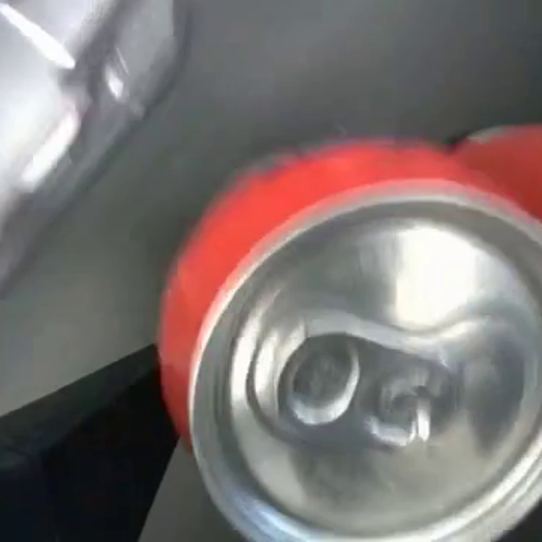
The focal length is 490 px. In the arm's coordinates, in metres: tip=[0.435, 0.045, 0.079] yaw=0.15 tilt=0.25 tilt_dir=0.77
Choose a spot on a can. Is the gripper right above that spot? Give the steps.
Can: pixel (377, 345)
Spot straight below the gripper: (371, 361)
Gap right in the image ≈ -0.009 m
Gap up in the image ≈ 0.018 m
Image right, in the arm's axes = (cos(yaw), sin(yaw)) = (cos(0.15), sin(0.15)) = (0.989, 0.149)
Image up, in the arm's axes = (-sin(yaw), cos(yaw)) = (-0.149, 0.989)
Move = gap right × image right + gap up × image up = -0.009 × (0.989, 0.149) + 0.018 × (-0.149, 0.989) = (-0.012, 0.016) m
Goal = tip + move = (0.435, 0.045) + (-0.012, 0.016) = (0.423, 0.061) m
Length of the move = √((-0.012)² + 0.016²) = 0.02000 m
Lined up (within 0.02 m)? 0.02000 ≥ 0.02, so no
